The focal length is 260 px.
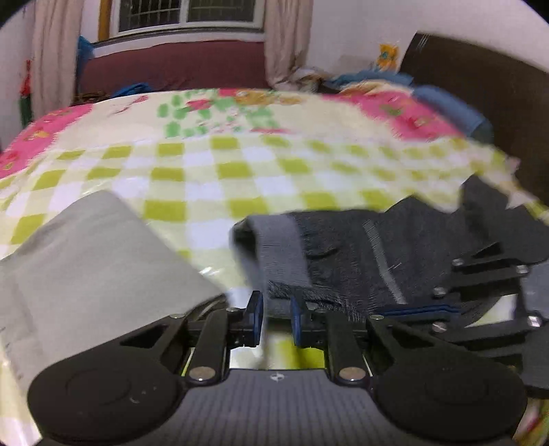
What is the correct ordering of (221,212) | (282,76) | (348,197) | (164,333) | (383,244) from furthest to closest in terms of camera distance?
(282,76)
(348,197)
(221,212)
(383,244)
(164,333)

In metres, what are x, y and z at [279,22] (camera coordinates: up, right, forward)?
(1.747, 0.033, 1.527)

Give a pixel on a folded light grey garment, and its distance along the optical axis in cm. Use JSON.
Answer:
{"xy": [81, 261], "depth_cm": 18.6}

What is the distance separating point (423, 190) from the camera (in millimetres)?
495

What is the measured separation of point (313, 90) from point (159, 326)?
2.10m

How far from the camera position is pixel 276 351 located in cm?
19.6

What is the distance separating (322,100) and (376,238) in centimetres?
91.0

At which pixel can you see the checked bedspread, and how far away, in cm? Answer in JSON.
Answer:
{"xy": [219, 171], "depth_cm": 40.9}

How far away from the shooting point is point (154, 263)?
8.10 inches

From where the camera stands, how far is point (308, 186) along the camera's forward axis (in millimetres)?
404

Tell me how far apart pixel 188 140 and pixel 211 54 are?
1.66 m

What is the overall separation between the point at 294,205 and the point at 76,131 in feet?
2.28

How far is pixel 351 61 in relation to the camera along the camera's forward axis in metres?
1.84

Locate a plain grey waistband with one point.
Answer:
(277, 246)

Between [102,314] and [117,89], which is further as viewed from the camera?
[117,89]

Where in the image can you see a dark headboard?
(480,93)

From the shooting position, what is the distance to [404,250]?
282 mm

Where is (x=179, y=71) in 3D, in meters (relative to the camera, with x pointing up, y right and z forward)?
(1.270, -0.734, 1.554)

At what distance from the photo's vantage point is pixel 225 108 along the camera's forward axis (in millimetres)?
716

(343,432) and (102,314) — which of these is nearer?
(343,432)

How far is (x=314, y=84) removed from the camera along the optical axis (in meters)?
1.80
